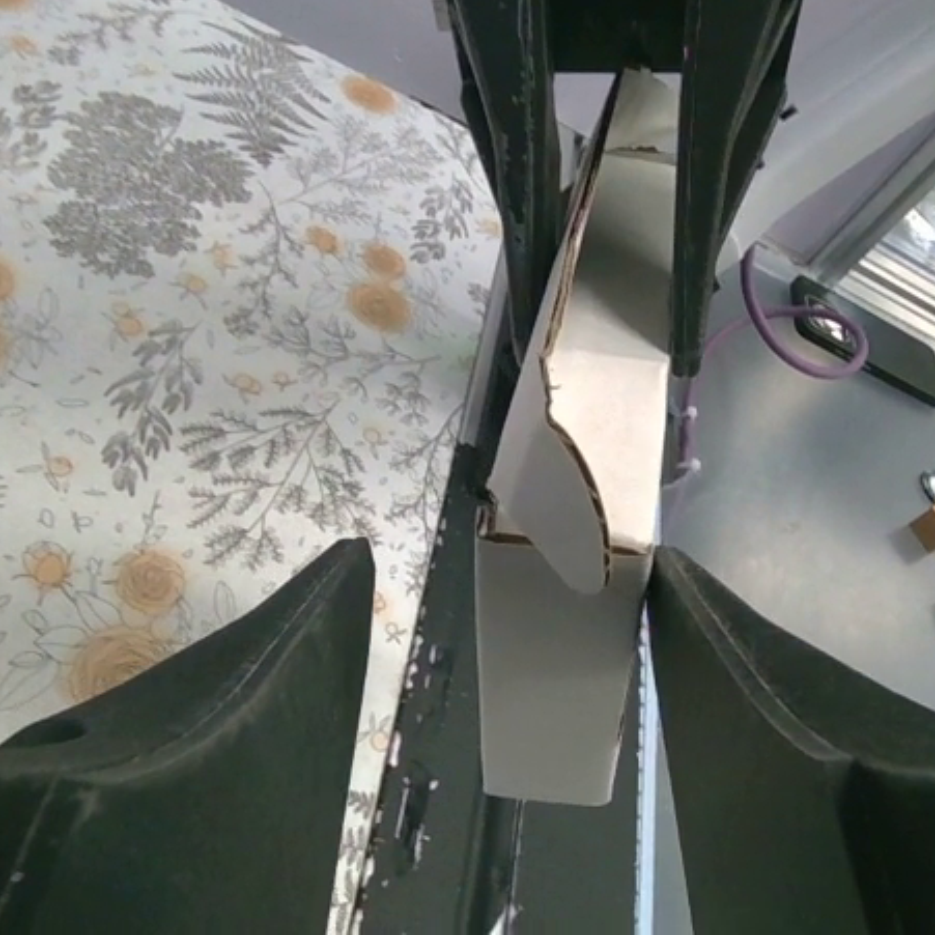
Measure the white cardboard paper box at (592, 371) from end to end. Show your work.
Physical size ~ 15.8 cm
Endpoints: (524, 797), (641, 73)
Size in the image = sqrt((641 - 524)**2 + (797 - 73)**2) = 733 px
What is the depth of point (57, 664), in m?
0.332
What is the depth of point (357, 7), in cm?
69.9
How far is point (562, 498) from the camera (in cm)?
12.4
